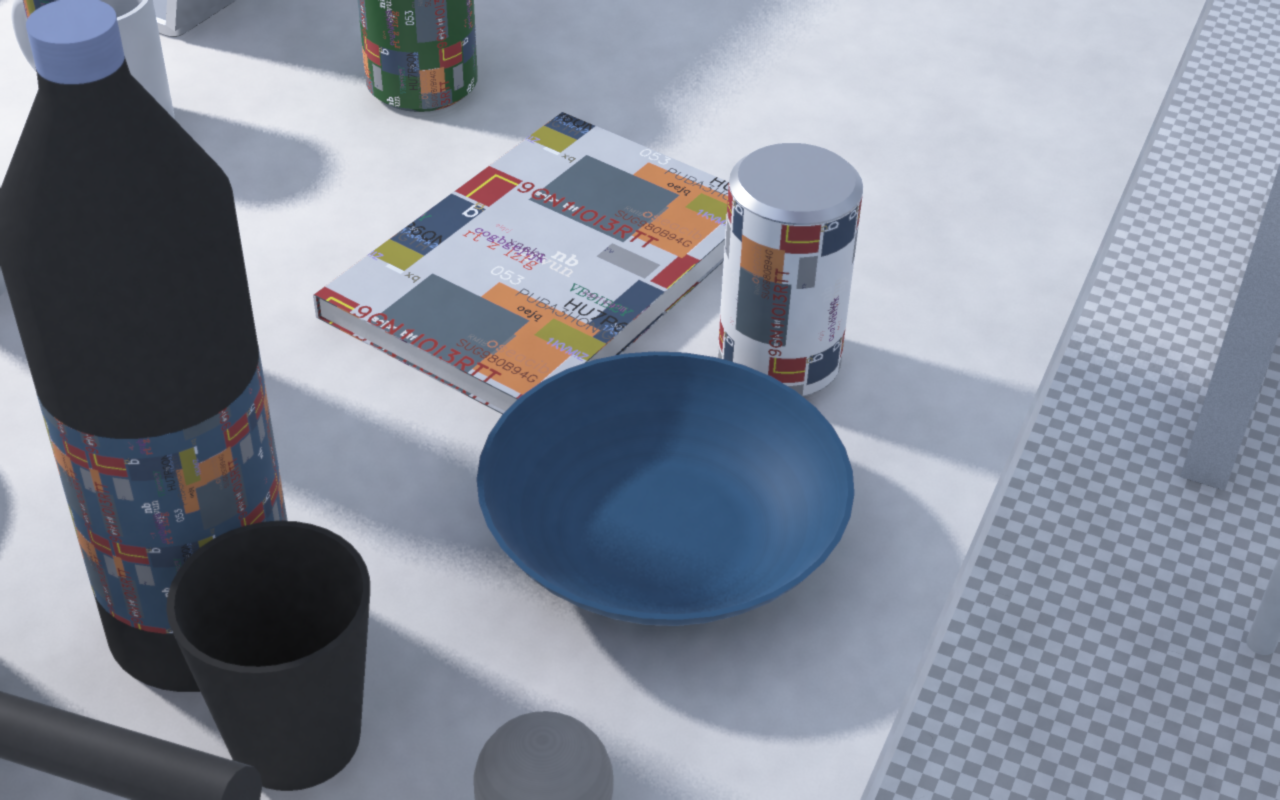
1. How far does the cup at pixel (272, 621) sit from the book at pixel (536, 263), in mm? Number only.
300
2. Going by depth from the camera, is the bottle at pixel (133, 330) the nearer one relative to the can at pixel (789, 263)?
Yep
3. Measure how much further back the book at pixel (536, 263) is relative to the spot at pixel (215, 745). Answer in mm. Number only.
223
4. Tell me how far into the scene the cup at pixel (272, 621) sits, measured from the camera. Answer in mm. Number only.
761
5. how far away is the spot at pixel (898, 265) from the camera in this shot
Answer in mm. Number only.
1020
